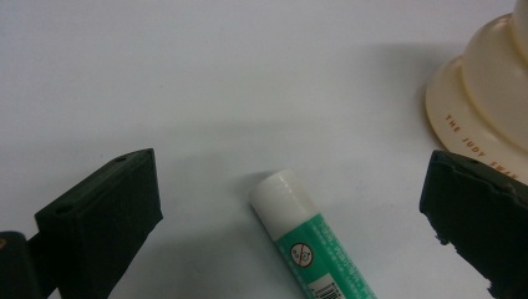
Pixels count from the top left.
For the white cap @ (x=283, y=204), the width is 24mm.
